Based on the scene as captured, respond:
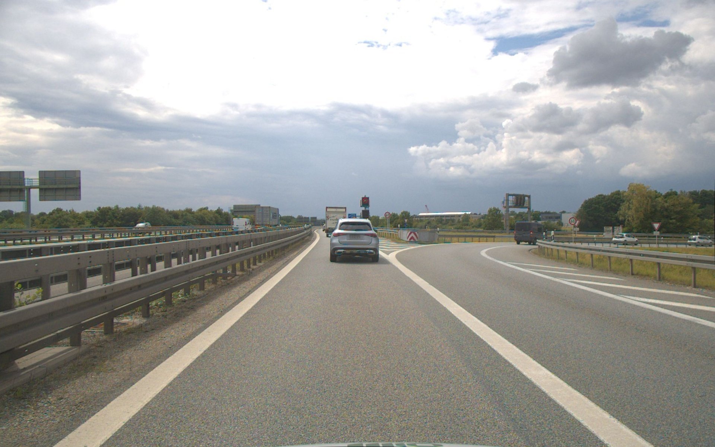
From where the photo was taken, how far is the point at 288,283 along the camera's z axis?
48.9 ft

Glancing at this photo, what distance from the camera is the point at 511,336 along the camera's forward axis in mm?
8129

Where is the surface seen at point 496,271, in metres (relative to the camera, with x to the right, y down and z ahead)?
(4.21, 1.55, 18.99)

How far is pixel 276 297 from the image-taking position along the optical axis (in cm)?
1222

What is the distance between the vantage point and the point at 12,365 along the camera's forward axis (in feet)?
19.3

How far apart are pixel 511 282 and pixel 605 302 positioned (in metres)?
3.74

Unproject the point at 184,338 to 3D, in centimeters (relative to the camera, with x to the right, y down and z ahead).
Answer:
(-241, 152, 813)

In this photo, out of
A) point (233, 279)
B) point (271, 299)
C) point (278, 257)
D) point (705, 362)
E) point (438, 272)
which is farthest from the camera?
point (278, 257)

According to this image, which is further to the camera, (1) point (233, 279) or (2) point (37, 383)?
(1) point (233, 279)

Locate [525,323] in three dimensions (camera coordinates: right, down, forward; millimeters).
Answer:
(2464, 1493, 9119)

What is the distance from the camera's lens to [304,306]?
1085cm

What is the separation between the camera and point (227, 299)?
12.1 metres

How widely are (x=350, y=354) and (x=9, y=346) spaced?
3.40 meters

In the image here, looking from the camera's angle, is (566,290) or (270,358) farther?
(566,290)

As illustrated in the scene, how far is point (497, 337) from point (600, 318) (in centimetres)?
267

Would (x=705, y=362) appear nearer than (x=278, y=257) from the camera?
Yes

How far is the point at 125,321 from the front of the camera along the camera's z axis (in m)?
9.82

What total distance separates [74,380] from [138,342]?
2007mm

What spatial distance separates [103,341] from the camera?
7986mm

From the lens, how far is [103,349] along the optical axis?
24.3 ft

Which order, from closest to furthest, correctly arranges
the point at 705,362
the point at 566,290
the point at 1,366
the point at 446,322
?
the point at 1,366
the point at 705,362
the point at 446,322
the point at 566,290

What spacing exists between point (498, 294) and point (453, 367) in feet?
22.2

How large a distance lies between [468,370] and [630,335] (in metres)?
3.44
